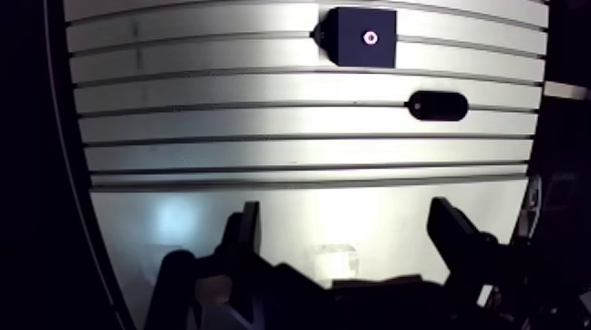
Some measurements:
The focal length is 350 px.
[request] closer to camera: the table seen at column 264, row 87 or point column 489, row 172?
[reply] The table seen at column 264, row 87.
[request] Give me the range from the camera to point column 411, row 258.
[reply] 61.4 centimeters.
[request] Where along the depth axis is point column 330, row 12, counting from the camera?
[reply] 43.5 centimeters.
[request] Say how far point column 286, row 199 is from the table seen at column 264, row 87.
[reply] 17.6 centimeters.
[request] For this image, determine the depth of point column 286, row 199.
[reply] 54.6 centimeters.
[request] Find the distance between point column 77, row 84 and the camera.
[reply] 46.2 centimeters.
